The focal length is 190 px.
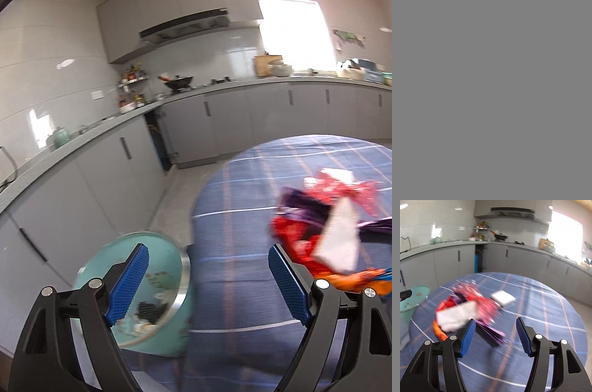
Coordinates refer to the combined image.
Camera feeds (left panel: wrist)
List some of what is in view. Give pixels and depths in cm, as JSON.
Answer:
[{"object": "mint-green bowl", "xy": [174, 305], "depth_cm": 19.4}, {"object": "blue checked tablecloth", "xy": [238, 229], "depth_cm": 25.4}]

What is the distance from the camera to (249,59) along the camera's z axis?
1.70 meters

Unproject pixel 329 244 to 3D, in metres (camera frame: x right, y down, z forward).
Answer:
(0.140, 0.051, 0.155)

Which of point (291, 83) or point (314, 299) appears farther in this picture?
point (291, 83)

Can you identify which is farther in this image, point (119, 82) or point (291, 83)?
point (119, 82)

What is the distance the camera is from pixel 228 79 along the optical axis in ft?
5.37

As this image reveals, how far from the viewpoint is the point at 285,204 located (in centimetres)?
22.1

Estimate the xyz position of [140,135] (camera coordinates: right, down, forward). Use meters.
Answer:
(-0.404, -0.440, 1.261)

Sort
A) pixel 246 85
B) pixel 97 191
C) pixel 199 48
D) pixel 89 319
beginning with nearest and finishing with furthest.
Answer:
pixel 89 319 → pixel 97 191 → pixel 246 85 → pixel 199 48

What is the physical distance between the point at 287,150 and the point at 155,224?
1.09 meters

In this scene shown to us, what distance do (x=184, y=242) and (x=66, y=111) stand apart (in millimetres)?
1403

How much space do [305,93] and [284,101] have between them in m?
0.24

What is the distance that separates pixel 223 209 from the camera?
302 mm

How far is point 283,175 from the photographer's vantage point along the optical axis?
1.143 ft

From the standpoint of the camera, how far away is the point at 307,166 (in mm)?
358

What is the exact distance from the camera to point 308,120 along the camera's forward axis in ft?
4.96

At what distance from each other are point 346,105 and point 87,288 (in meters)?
2.27

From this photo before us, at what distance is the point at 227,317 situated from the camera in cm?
15.7
